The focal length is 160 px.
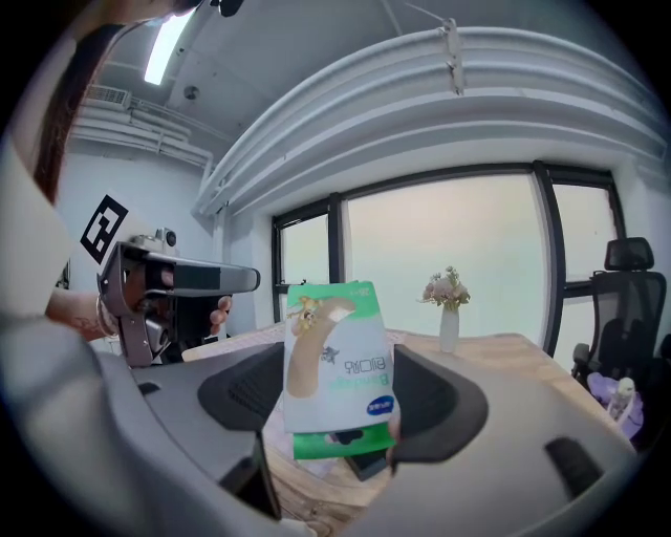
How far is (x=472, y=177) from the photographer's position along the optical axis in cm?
86.6

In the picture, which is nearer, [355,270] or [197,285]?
[197,285]

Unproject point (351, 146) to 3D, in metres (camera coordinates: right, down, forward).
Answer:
(0.099, -0.909, 1.009)

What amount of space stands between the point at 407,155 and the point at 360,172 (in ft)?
1.174

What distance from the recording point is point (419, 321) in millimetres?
1093

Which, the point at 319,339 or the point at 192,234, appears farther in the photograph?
the point at 192,234

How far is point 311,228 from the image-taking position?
1637mm

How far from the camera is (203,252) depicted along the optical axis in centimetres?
190.4

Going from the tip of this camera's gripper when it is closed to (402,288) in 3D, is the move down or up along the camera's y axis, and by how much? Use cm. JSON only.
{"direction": "down", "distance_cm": 11.1}

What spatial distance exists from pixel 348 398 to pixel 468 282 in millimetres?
1231

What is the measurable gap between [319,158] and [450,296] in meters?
1.340

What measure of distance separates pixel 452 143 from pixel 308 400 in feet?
3.968

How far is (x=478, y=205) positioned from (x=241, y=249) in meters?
2.455

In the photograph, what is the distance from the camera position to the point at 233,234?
203.0 centimetres

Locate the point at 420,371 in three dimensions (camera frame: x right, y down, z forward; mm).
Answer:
(38, 48, 60)

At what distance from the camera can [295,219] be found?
1713 mm

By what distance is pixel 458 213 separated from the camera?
0.946 meters

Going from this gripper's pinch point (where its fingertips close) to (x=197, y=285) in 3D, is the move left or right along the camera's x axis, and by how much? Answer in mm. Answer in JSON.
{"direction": "left", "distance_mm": 112}

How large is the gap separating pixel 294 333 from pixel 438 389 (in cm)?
8.5

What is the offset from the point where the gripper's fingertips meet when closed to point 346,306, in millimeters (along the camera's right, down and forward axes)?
(12, -27, -1)

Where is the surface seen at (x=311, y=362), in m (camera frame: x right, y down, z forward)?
(-0.016, 0.057, 0.087)

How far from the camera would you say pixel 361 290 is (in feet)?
0.366

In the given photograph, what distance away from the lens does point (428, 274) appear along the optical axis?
107.1cm

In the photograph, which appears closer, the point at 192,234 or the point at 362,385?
the point at 362,385

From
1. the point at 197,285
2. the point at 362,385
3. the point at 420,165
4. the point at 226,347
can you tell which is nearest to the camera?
the point at 362,385

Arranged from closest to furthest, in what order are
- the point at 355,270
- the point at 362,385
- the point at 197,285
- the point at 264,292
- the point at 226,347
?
the point at 362,385, the point at 197,285, the point at 226,347, the point at 355,270, the point at 264,292

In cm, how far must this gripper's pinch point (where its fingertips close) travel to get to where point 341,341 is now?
1.6
